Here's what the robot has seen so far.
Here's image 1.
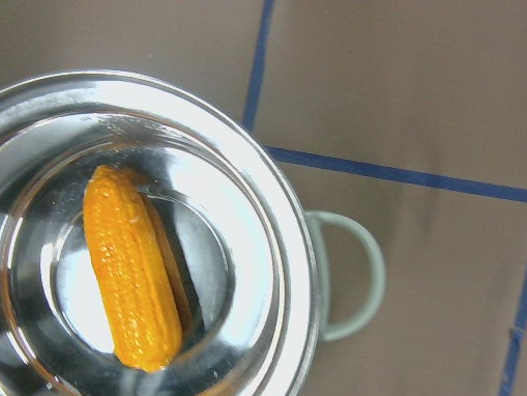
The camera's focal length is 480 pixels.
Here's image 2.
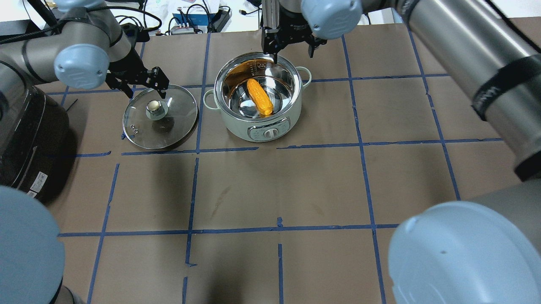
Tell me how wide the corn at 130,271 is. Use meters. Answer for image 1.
To fit around the corn at 130,271, the fingers should spread 0.044 m.
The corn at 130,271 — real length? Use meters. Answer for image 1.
Measured along its longest side, the corn at 130,271 is about 0.135 m.
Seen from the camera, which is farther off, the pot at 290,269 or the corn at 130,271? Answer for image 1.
Of the pot at 290,269 and the corn at 130,271, the one farther from the camera is the corn.
